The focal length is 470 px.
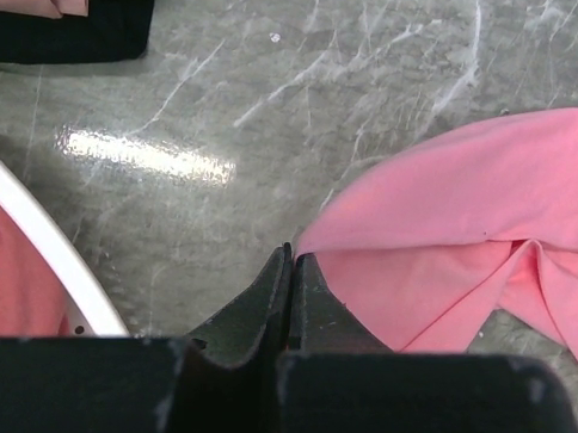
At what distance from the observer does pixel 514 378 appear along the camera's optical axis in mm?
32

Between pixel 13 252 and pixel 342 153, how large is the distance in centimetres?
20.1

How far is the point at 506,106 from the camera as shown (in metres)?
0.337

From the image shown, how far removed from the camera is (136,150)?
0.302 m

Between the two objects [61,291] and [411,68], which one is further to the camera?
[411,68]

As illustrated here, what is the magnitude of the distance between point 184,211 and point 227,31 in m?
0.123

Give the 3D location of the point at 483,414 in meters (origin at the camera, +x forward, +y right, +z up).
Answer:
(0.031, 0.013, -0.013)

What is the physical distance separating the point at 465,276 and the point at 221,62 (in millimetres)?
212

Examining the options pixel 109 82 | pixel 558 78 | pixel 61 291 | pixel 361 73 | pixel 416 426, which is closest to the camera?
pixel 416 426

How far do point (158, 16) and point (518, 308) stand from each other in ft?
1.031

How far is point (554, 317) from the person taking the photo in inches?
12.71

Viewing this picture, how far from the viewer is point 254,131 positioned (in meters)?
0.313

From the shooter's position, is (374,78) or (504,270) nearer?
(504,270)

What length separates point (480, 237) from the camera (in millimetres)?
293

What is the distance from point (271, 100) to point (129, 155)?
0.099 meters

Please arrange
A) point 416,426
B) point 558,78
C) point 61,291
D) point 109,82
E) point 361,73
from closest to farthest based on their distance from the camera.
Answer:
point 416,426, point 61,291, point 109,82, point 361,73, point 558,78

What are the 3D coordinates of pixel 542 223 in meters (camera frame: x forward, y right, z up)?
(0.312, 0.175, -0.005)

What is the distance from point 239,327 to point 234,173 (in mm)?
231

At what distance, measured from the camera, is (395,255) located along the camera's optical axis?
0.953 ft

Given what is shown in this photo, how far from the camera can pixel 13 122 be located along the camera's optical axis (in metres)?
0.293

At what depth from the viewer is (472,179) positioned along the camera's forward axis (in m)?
0.288

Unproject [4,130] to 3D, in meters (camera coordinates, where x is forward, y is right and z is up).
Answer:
(0.292, -0.174, 0.053)
